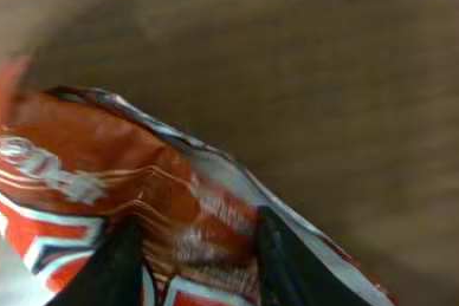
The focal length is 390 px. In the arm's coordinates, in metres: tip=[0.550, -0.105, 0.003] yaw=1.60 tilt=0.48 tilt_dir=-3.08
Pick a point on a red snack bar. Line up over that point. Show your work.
Red snack bar: pixel (97, 191)
Spot straight below the gripper: (186, 246)
Offset right in the picture: about -0.020 m
Offset up in the picture: about 0.015 m
Picture right, in the arm's axes = (cos(yaw), sin(yaw)) = (cos(1.60), sin(1.60)) = (-0.029, 1.000)
Picture up, in the arm's axes = (-sin(yaw), cos(yaw)) = (-1.000, -0.029)
Move = offset right * picture right + offset up * picture up = -0.020 * (-0.029, 1.000) + 0.015 * (-1.000, -0.029) = (-0.014, -0.020) m
New position = tip + move = (0.550, -0.105) + (-0.014, -0.020) = (0.536, -0.125) m
Distance to move = sqrt((-0.014)^2 + (-0.020)^2) = 0.024 m
Lined up before moving (within 0.02 m)? 0.024 >= 0.02, so no
